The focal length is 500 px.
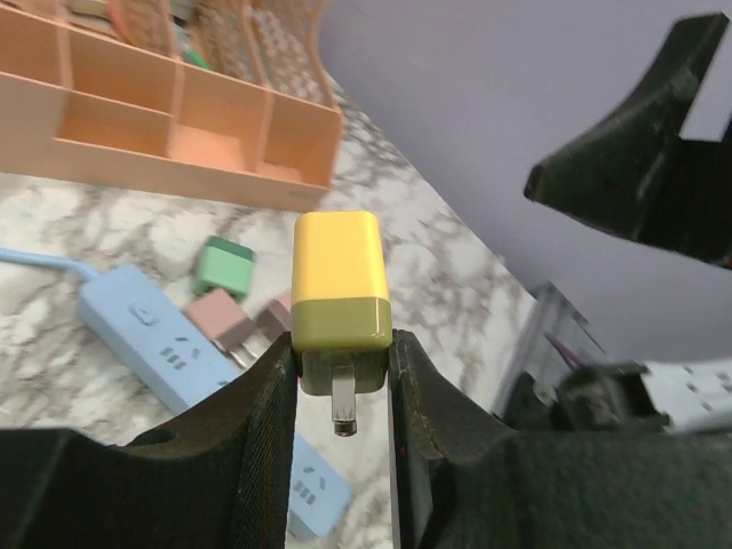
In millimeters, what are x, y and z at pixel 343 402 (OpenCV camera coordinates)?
(-6, 33, 128)

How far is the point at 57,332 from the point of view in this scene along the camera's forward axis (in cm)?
32.0

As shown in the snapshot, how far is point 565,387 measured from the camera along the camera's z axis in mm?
454

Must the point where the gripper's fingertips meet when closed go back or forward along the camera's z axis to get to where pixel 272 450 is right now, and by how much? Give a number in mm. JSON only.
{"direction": "back", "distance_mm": 53}

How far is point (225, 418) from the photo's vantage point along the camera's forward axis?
83 millimetres

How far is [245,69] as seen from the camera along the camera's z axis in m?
0.506

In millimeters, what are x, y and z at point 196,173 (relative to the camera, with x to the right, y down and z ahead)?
(-143, -85, 419)

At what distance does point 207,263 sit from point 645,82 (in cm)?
30.9

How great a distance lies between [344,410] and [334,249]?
44 mm

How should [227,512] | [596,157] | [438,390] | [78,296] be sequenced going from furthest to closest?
[78,296] > [596,157] > [438,390] > [227,512]

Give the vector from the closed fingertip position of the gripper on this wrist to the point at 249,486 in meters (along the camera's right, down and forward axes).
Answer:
(-0.012, 0.013, -0.072)

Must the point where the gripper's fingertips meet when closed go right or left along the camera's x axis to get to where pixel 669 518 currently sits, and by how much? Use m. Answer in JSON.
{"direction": "right", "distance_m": 0.025}

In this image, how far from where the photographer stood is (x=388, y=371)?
0.445 ft

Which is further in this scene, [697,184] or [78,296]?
[78,296]

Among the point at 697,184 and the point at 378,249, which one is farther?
the point at 697,184

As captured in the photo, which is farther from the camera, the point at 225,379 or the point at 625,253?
the point at 625,253

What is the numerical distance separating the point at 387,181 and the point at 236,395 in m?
0.583

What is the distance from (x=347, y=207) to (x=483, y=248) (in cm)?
24.0

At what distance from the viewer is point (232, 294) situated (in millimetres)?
393

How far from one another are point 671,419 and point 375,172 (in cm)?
42.7

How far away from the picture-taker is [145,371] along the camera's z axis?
322mm

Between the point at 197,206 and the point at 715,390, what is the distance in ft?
1.575

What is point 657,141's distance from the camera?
0.209 meters

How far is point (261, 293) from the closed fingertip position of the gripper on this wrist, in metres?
0.298

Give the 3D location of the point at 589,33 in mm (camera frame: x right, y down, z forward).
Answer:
(265, -285, 583)

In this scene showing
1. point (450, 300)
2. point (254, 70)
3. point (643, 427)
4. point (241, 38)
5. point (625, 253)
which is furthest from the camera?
point (625, 253)

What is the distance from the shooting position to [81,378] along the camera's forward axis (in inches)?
12.38
